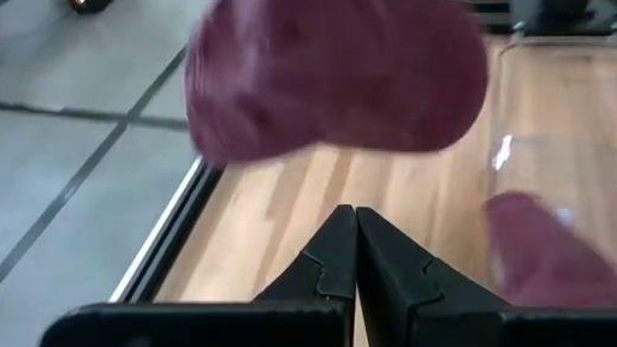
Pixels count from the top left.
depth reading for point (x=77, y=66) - 2.593 m
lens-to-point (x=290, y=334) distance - 0.035 m
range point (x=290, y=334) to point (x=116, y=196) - 1.935 m
